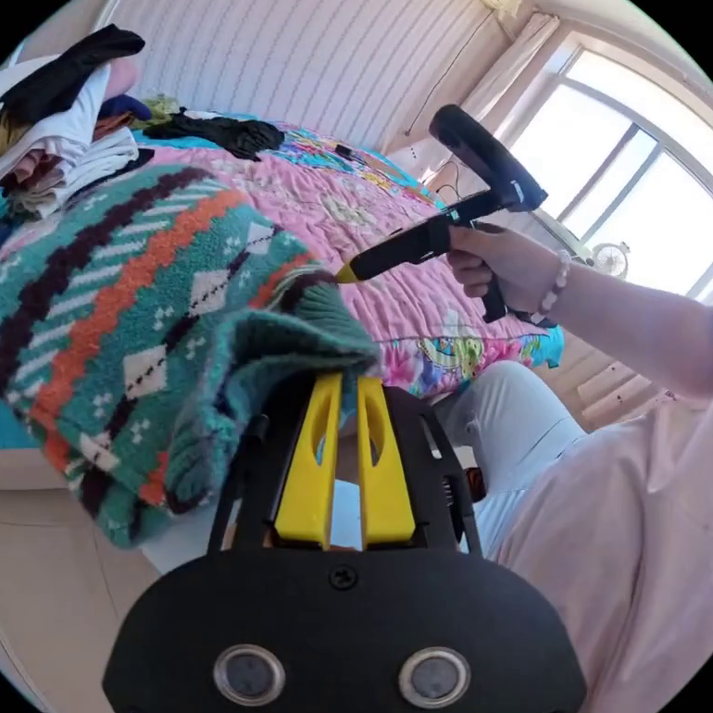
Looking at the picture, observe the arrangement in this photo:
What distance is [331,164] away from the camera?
3.104 feet

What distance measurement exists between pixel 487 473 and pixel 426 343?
0.269 metres

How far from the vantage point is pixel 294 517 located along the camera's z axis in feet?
0.198

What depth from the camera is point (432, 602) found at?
0.120ft

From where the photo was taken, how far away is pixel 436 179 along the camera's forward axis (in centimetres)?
188.1

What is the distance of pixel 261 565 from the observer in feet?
0.142

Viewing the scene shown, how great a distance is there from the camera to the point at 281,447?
0.263 feet

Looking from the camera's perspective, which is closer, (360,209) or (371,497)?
(371,497)

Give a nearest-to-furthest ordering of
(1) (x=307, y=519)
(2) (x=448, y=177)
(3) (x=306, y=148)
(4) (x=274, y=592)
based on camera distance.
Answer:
1. (4) (x=274, y=592)
2. (1) (x=307, y=519)
3. (3) (x=306, y=148)
4. (2) (x=448, y=177)

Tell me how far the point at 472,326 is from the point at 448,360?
0.420 ft

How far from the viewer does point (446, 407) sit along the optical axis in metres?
0.620

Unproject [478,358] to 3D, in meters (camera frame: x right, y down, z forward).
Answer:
(0.294, 0.003, 0.588)

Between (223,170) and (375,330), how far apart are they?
1.960 feet

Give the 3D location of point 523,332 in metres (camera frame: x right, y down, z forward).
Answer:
(0.534, -0.082, 0.734)

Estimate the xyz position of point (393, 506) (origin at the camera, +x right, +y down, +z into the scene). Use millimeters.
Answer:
(10, 41, 64)

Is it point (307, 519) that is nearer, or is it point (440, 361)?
point (307, 519)

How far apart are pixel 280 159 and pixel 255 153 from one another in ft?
0.302

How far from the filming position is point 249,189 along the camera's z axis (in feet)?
1.717

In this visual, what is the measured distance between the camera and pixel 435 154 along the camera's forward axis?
1702mm

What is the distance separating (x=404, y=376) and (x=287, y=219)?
15.72 inches

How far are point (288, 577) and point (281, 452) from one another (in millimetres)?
41

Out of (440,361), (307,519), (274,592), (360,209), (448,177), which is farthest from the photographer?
(448,177)

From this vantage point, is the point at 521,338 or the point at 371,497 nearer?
the point at 371,497
